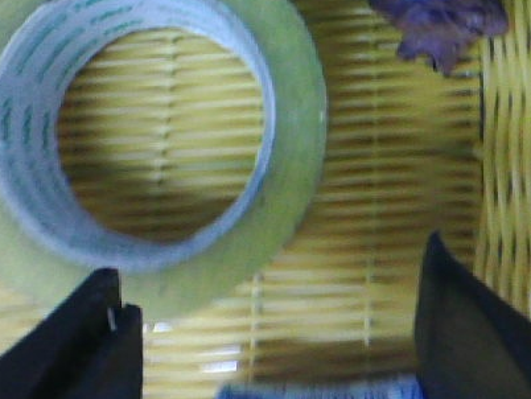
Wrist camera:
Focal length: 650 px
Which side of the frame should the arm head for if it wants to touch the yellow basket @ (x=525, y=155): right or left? right
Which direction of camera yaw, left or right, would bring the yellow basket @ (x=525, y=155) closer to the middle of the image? right
